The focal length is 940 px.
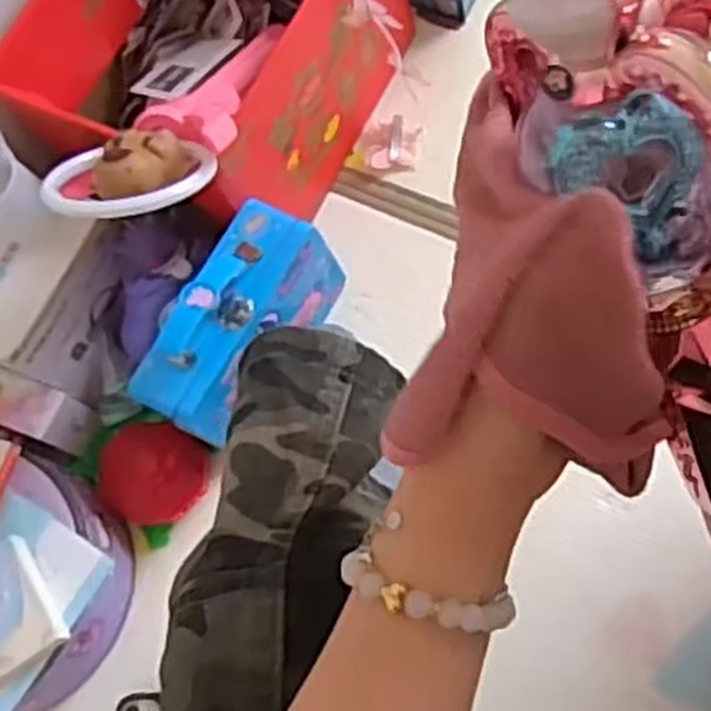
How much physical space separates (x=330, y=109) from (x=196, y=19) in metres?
0.142

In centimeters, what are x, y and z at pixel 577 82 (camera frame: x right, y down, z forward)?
(5.8, -7.2, 23.7)

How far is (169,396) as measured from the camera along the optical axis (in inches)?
29.73

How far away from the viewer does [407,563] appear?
0.975 feet

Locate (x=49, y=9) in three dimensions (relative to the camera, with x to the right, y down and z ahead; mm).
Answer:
(-231, -270, 770)

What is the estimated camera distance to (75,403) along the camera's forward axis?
2.743 ft

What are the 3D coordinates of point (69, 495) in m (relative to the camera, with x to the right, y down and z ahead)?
(-0.214, 0.106, 0.787)

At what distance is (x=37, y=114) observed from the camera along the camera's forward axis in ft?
2.528

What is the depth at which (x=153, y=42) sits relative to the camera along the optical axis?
0.845 metres

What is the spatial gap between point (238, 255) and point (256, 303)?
3.9cm

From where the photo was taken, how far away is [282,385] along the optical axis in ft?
1.424

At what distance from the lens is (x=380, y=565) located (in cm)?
30.2

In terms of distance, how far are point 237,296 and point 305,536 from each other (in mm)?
393

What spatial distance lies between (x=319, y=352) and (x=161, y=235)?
370 millimetres

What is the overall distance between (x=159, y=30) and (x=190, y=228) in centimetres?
19.1

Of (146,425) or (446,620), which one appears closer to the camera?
(446,620)

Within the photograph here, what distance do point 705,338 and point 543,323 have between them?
71 mm

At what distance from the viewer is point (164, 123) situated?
64.9 cm

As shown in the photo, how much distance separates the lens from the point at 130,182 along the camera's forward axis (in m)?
0.605
